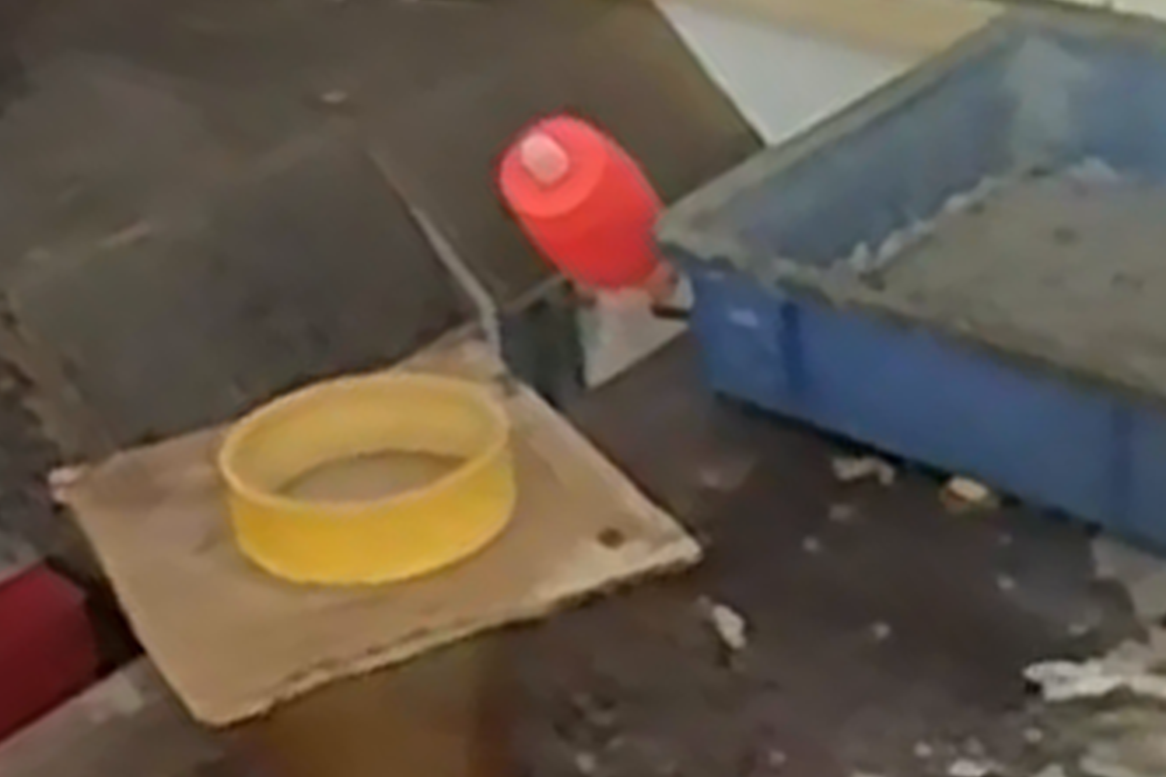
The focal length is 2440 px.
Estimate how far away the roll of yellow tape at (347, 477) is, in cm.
74.5
